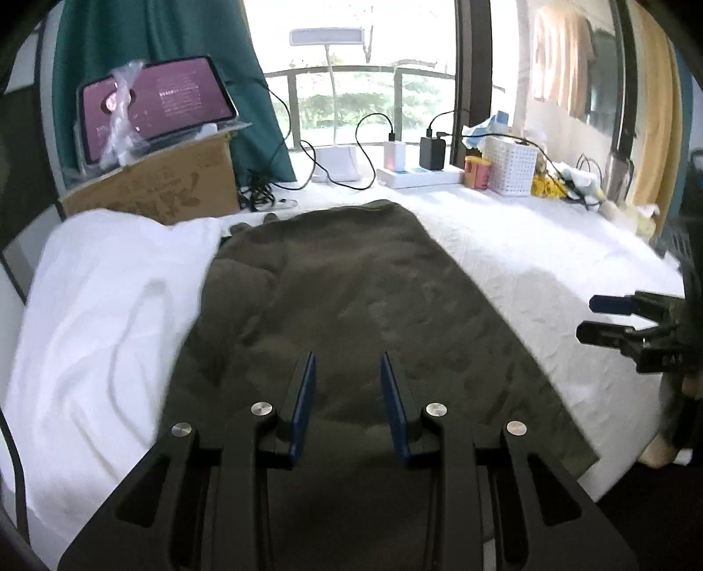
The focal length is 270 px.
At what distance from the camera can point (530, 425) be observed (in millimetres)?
131

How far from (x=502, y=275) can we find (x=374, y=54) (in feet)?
6.492

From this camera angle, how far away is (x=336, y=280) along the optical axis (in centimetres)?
23.7

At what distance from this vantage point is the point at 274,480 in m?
0.107

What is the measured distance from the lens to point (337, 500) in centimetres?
10.0

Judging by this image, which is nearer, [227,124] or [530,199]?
[227,124]

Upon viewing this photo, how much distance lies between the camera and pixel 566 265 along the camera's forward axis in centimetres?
27.8

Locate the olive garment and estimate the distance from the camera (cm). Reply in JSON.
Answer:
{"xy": [352, 308], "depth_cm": 21.3}

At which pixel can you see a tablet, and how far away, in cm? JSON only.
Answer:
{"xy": [158, 106], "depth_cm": 24.8}

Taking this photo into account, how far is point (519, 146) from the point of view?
392 mm

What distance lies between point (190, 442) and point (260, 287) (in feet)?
0.530

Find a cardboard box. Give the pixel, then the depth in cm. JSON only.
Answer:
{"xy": [176, 189], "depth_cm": 29.9}

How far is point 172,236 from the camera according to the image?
259 mm

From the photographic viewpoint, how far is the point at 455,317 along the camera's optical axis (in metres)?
0.207

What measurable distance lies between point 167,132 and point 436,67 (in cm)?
212.5

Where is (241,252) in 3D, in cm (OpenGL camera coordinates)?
(-10.3, 3.3, -24.6)

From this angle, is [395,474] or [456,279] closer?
[395,474]

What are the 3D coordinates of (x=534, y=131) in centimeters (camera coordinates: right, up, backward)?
(41.2, 34.2, -41.9)

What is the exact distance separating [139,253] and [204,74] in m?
0.323

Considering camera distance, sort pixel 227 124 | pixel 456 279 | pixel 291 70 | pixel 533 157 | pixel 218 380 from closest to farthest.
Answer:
pixel 218 380, pixel 456 279, pixel 227 124, pixel 533 157, pixel 291 70
